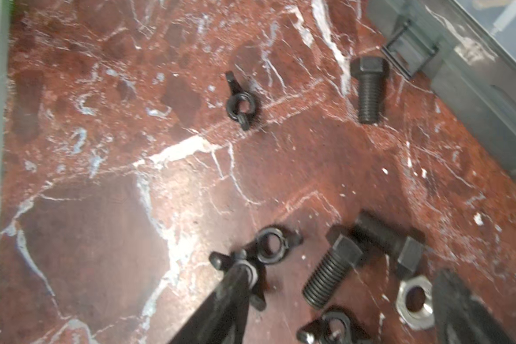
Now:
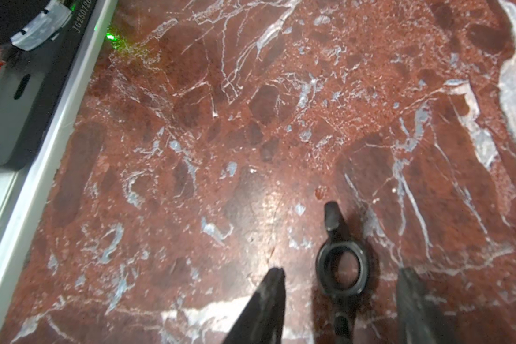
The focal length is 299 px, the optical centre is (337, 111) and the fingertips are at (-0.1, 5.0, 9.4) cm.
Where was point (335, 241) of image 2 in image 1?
[235, 93]
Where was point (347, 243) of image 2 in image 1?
[242, 94]
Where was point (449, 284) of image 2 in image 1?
[295, 101]
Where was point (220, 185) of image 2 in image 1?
[154, 87]
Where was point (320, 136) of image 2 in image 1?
[216, 47]
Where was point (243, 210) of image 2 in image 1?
[174, 97]
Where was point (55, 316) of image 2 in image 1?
[47, 192]
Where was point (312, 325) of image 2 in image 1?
[229, 139]
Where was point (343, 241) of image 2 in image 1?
[239, 93]
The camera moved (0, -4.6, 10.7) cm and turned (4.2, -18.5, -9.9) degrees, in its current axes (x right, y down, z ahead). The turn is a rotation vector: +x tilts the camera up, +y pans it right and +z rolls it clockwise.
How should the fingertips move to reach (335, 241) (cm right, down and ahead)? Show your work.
Same point in image 1: (235, 93)
Lens distortion: small
Corrected for the turn = (235, 93) rotated by (-4.2, 18.5, 9.9) degrees = (337, 107)
Disparity in y = 107 − 241 = -134 px
Pixels from centre = 107 − 111 = -4 px
Depth = (focal length × move down − pixels from centre × move ahead) / disparity = (299 × (-4.6) − (-4) × 10.7) / (-134) = (-1375.4 − (-42.8)) / (-134) = -1332.6 / (-134) = 9.9 cm
Right of the camera ≈ 0.0 cm
Down from the camera ≈ 4.1 cm
Offset = (right, down, depth) − fingertips = (0.0, 4.1, 9.9) − (-0.1, 5.0, 9.4) = (0.1, -0.9, 0.5) cm
Between the fingers? maybe
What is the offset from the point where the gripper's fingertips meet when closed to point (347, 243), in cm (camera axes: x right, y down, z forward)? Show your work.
Same point in image 1: (242, 94)
Lens distortion: small
Corrected for the turn = (242, 94) rotated by (-4.2, 18.5, 9.9) degrees = (343, 109)
Disparity in y = 109 − 243 = -134 px
Pixels from centre = 109 − 111 = -2 px
Depth = (focal length × move down − pixels from centre × move ahead) / disparity = (299 × (-4.6) − (-2) × 10.7) / (-134) = (-1375.4 − (-21.4)) / (-134) = -1354 / (-134) = 10.1 cm
Right of the camera ≈ 0.4 cm
Down from the camera ≈ 4.2 cm
Offset = (right, down, depth) − fingertips = (0.4, 4.2, 10.1) − (-0.1, 5.0, 9.4) = (0.5, -0.8, 0.7) cm
Between the fingers? maybe
